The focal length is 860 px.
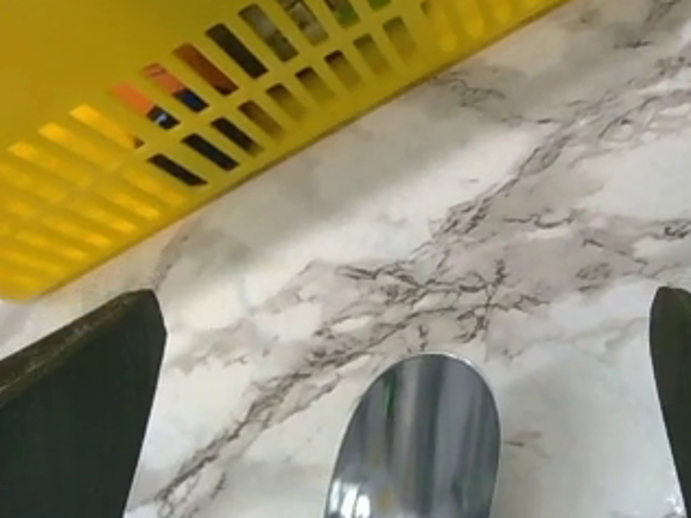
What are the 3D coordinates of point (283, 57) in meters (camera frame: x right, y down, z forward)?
(-0.026, -0.085, 0.360)

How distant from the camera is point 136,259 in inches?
17.67

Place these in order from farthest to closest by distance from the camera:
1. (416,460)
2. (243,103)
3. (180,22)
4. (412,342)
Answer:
(243,103) > (412,342) > (180,22) > (416,460)

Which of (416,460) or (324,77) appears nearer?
(416,460)

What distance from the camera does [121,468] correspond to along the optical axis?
5.40 inches

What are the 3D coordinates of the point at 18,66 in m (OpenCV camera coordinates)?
(-0.115, -0.069, 0.312)

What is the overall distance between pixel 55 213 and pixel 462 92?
19.4 centimetres

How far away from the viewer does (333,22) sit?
1.144 feet

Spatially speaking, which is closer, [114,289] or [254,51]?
[254,51]

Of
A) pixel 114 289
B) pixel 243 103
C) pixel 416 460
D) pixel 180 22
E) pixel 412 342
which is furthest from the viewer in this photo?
pixel 114 289

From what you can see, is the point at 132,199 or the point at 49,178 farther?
the point at 132,199

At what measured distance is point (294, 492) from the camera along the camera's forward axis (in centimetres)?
36.8

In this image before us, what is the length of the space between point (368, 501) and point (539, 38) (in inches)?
8.95

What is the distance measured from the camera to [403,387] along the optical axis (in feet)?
0.972

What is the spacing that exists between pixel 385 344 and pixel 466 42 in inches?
5.68

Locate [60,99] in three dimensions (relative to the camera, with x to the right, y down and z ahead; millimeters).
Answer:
(-107, -61, 334)

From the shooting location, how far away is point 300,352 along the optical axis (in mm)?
390

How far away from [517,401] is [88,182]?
20.6 centimetres

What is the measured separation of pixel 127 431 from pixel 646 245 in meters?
0.256

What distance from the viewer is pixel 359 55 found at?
0.373m

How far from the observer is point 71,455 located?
119 mm

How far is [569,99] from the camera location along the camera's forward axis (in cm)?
37.8

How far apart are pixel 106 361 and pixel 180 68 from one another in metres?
0.233
